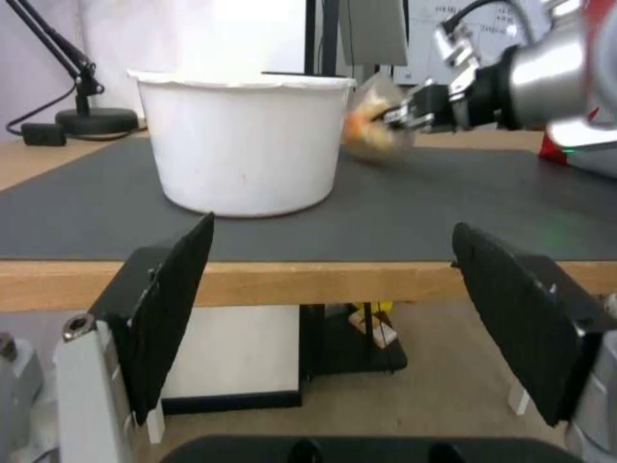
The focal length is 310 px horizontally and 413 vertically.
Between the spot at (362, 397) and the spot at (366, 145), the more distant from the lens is the spot at (362, 397).
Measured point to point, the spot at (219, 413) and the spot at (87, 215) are 99 cm apart.
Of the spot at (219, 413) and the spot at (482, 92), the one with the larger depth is the spot at (219, 413).
